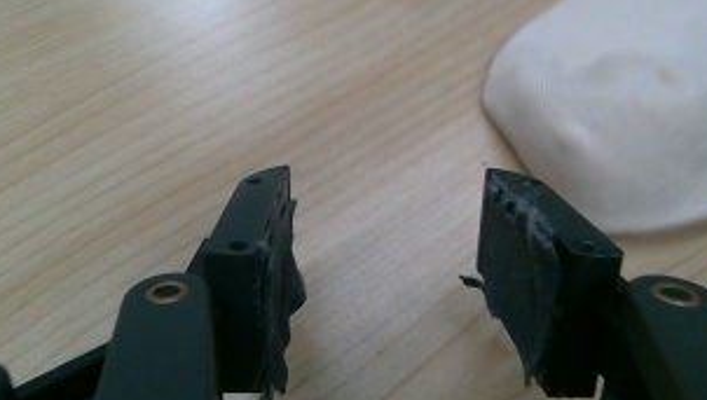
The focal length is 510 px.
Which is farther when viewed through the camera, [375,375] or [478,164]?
[478,164]

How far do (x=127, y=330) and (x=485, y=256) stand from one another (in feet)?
0.247

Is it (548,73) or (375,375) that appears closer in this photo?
(375,375)

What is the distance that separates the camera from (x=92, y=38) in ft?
0.536

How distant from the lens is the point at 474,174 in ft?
0.440

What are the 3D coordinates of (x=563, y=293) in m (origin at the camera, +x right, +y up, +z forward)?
(0.030, -0.013, 0.073)

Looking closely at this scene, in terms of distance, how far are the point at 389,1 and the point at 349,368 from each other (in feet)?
0.390

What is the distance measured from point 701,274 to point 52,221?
15.9 centimetres

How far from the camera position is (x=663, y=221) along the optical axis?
12.6 centimetres

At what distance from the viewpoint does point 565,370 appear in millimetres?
77

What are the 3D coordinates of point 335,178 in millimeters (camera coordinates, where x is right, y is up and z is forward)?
(-5, 6, 134)

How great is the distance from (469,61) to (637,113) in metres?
0.048

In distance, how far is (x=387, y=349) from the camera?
111 millimetres

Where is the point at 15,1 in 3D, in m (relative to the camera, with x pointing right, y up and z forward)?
(-0.119, 0.070, 0.174)

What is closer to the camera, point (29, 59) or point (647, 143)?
point (647, 143)

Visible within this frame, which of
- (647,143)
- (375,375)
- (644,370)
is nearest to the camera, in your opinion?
(644,370)

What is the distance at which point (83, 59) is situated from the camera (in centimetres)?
15.9

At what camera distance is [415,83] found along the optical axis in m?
0.150

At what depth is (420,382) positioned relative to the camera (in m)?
0.108

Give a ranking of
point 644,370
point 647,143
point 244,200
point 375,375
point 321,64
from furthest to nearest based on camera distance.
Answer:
point 321,64
point 647,143
point 375,375
point 244,200
point 644,370

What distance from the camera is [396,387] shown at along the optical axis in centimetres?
10.7

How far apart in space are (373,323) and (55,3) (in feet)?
0.513

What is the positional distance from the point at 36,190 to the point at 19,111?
0.103ft
